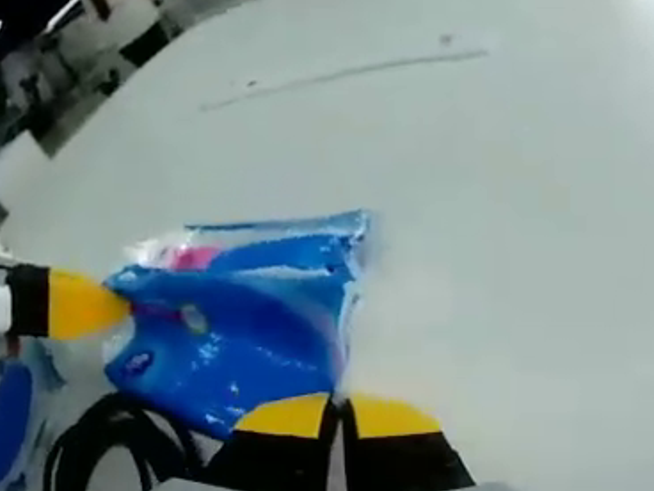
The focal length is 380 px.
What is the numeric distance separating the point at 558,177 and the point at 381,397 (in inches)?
5.02

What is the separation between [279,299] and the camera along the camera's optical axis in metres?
0.13

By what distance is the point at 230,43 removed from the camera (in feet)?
1.79

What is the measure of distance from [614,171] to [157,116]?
477 mm

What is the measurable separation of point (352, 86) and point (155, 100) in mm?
362

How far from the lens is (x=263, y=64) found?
394 mm

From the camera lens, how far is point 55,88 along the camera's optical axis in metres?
3.17

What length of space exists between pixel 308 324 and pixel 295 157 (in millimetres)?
142

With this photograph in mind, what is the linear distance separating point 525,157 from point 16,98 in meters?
4.84

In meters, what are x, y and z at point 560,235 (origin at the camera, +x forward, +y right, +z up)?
(0.135, 0.097, 0.002)

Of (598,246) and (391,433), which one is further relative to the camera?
(598,246)

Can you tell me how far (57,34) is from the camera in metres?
2.89

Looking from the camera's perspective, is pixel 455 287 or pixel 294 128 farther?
pixel 294 128

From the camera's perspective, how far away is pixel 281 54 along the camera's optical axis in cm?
39.6

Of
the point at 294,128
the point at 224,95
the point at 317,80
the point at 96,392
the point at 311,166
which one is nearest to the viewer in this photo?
the point at 96,392

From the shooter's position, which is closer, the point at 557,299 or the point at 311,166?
the point at 557,299

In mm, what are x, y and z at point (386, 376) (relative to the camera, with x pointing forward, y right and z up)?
(130, 21, -48)

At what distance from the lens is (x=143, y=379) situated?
153 mm

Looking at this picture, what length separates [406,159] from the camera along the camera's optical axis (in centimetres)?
20.0

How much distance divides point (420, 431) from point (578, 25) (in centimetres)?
33.9

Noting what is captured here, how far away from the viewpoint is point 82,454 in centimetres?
13.9

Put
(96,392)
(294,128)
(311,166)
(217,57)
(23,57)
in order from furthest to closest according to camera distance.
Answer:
(23,57)
(217,57)
(294,128)
(311,166)
(96,392)

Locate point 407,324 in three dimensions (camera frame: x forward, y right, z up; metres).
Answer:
(0.139, 0.031, -0.030)
